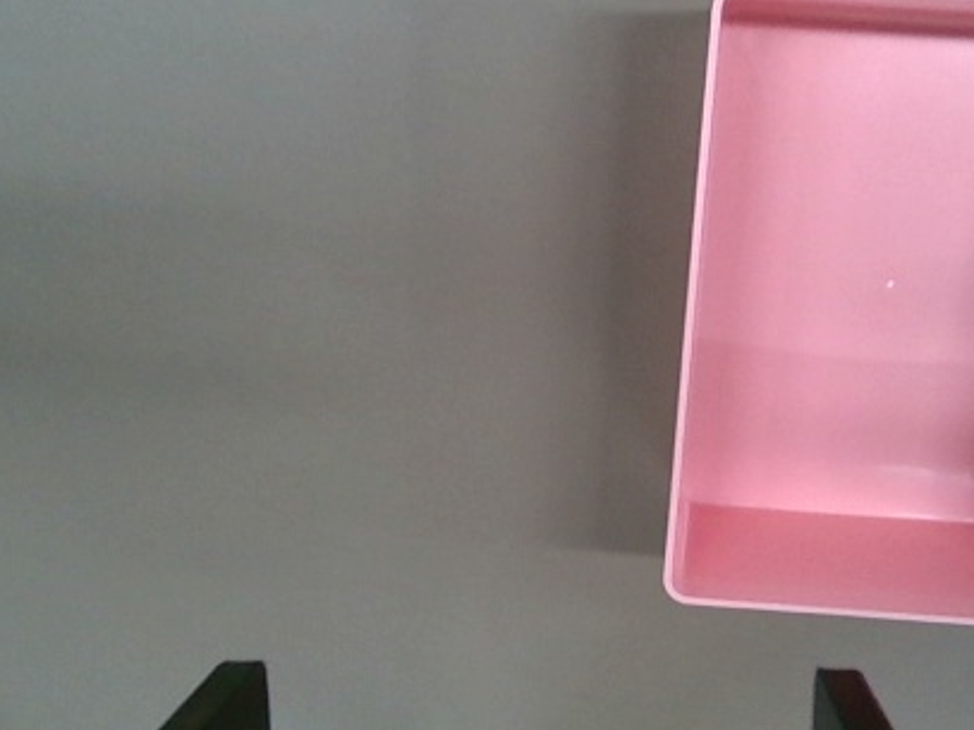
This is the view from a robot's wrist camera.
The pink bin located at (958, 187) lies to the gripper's right.
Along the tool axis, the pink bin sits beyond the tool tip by 37.3cm.
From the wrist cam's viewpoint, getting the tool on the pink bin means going up.
